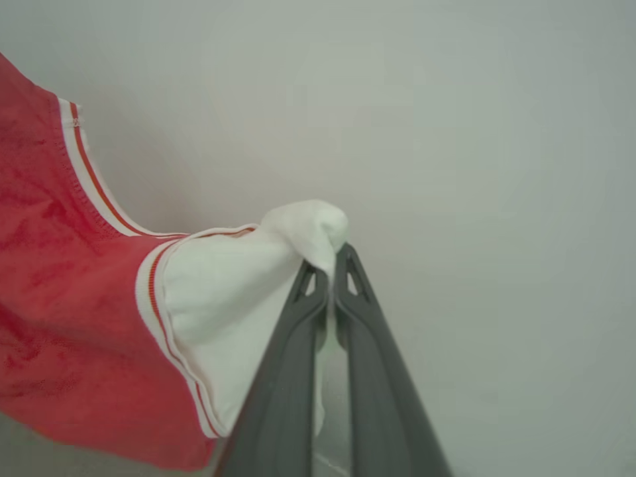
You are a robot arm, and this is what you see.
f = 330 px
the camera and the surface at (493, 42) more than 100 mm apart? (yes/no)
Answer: Yes.
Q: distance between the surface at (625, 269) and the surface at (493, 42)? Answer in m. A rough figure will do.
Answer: 0.19 m
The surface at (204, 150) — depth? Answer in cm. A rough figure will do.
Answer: It's about 29 cm away.
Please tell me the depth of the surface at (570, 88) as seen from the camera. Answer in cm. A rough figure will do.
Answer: Around 18 cm.
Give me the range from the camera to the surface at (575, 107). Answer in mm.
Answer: The camera is 188 mm from the surface at (575, 107).
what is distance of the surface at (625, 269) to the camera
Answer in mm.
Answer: Estimated at 223 mm.
